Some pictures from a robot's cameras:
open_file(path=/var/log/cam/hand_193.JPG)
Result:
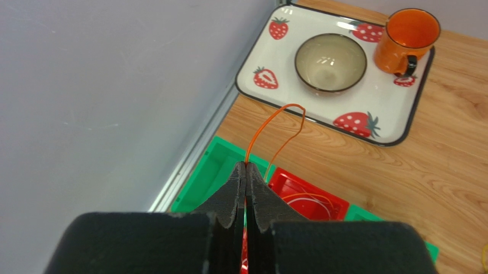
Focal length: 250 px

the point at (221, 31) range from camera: 0.49 m.
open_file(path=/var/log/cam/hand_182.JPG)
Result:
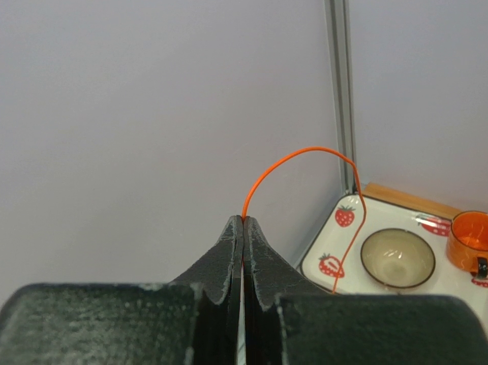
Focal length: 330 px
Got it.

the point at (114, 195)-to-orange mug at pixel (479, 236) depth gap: 0.25 m.
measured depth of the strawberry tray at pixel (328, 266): 0.71 m.
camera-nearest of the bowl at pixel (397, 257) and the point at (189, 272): The point at (189, 272).
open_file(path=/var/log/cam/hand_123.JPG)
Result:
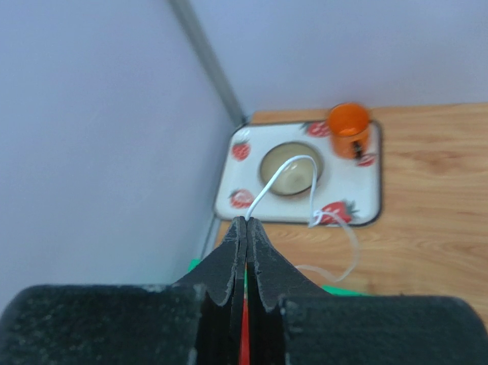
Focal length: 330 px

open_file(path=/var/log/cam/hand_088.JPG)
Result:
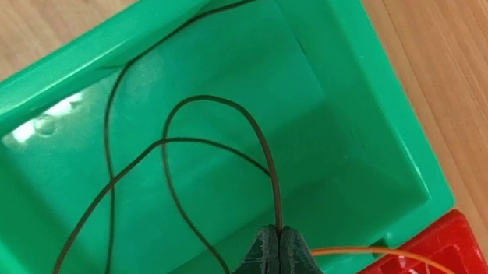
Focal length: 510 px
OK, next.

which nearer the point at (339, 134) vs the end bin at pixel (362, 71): The end bin at pixel (362, 71).
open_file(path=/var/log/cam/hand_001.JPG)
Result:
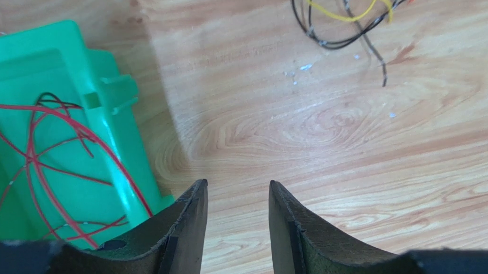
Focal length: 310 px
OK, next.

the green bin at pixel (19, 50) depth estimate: 0.13 m.
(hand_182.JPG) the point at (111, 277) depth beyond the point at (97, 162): 0.06 m.
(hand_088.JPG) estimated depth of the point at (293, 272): 0.10 m.
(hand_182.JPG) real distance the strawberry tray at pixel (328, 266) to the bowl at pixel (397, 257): 0.14 m.
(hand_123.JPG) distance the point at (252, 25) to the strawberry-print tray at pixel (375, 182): 0.40 m.
